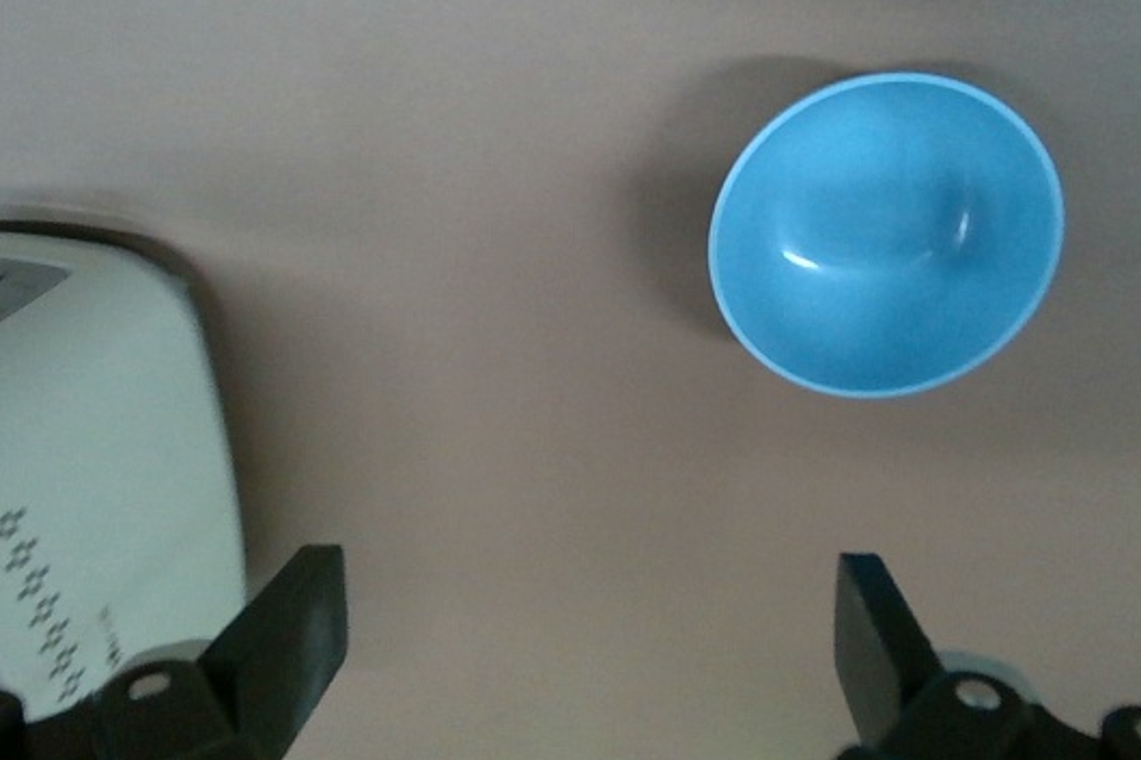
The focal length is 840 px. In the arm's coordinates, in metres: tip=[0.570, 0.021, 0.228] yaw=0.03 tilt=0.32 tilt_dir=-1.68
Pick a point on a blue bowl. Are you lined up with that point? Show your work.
Blue bowl: pixel (888, 229)
Going straight down, the gripper lands at: (643, 215)
Offset right in the image ≈ 0.109 m
Offset up in the image ≈ -0.003 m
Image right, in the arm's axes = (cos(yaw), sin(yaw)) = (cos(0.03), sin(0.03)) = (1.000, 0.030)
Image up, in the arm's axes = (-sin(yaw), cos(yaw)) = (-0.030, 1.000)
Move = offset right × image right + offset up × image up = 0.109 × (1.000, 0.030) + (-0.003) × (-0.030, 1.000) = (0.109, 0.000) m
Goal = tip + move = (0.570, 0.021) + (0.109, 0.000) = (0.679, 0.021) m
Length of the move = √(0.109² + 0.000²) = 0.109 m
Lined up (within 0.02 m)? 0.109 ≥ 0.02, so no
